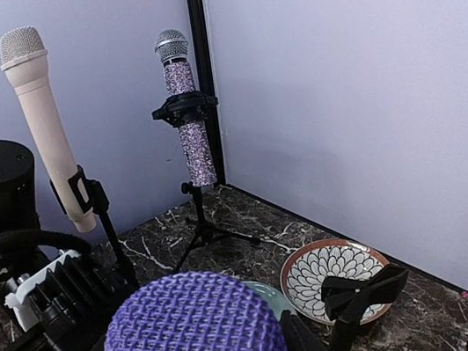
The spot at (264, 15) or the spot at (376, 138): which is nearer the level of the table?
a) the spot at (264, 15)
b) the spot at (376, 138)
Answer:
b
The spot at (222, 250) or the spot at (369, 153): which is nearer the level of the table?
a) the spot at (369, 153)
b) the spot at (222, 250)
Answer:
b
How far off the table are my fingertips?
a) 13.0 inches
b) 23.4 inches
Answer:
a
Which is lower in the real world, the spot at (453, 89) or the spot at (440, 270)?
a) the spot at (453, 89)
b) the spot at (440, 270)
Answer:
b
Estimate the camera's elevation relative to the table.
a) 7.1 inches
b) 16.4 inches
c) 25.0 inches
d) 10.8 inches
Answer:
b
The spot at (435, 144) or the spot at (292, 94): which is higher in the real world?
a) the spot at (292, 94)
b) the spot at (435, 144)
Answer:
a
